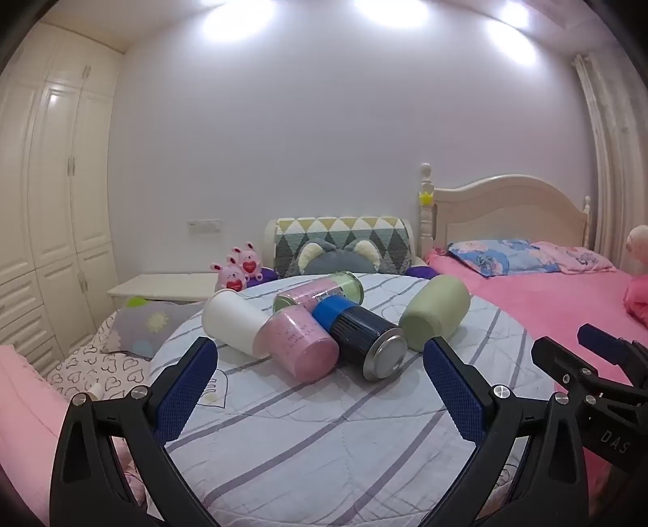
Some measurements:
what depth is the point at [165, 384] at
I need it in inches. approx. 2.7 in
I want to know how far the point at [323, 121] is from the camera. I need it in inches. approx. 47.2 in
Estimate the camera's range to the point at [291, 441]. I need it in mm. approx. 165 mm
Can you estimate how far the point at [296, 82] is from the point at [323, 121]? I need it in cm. approx. 30.1 cm
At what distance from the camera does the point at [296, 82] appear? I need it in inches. approx. 44.8 in
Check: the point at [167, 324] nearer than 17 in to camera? no
